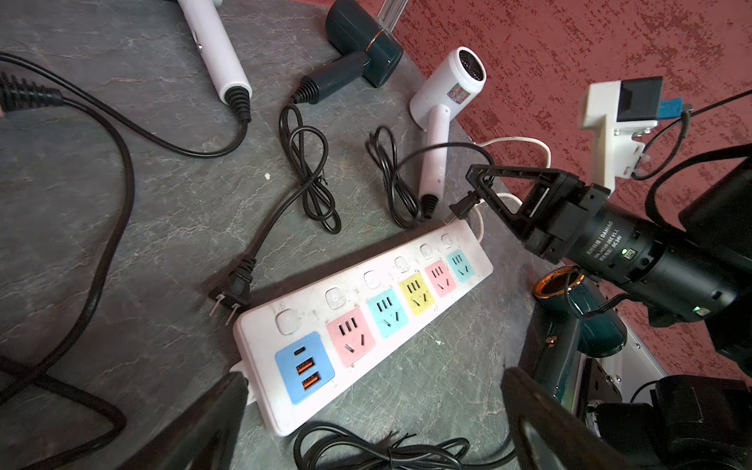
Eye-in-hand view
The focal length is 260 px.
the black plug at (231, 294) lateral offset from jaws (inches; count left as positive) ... +4.0
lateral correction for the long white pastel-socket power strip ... left
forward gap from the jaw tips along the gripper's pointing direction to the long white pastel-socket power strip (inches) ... 3.2
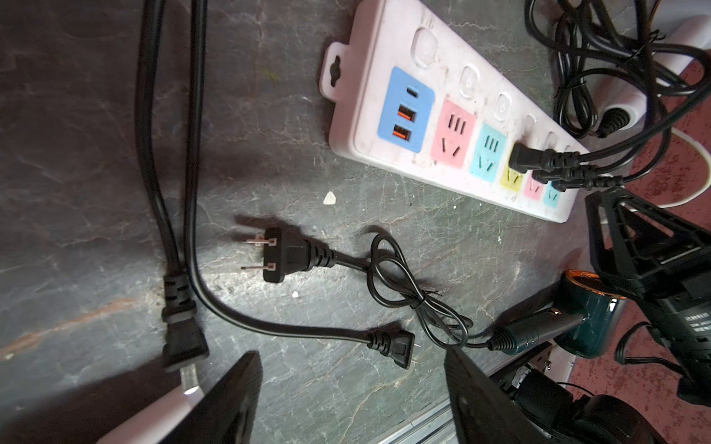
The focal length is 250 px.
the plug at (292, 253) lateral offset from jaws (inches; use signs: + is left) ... +1.3
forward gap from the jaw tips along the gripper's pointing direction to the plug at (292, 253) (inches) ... 2.1
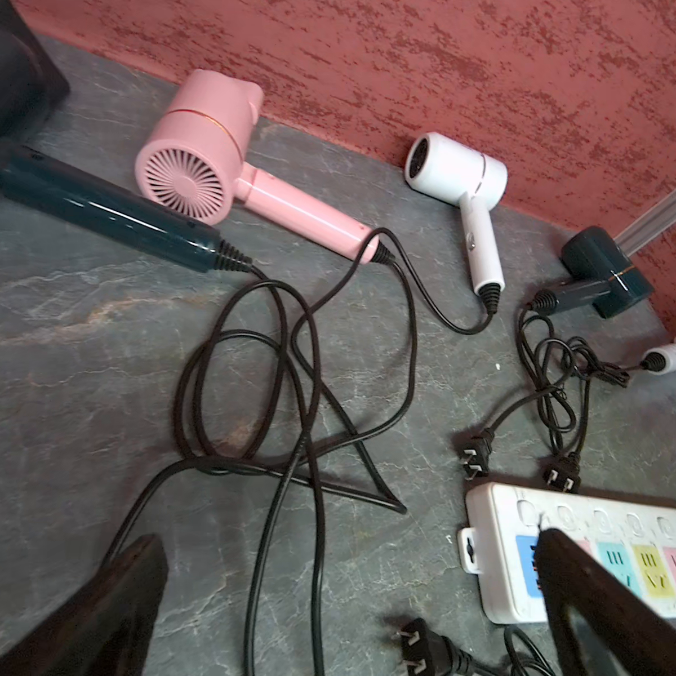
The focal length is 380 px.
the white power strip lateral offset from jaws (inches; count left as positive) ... -10.6
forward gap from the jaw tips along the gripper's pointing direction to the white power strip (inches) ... 5.7
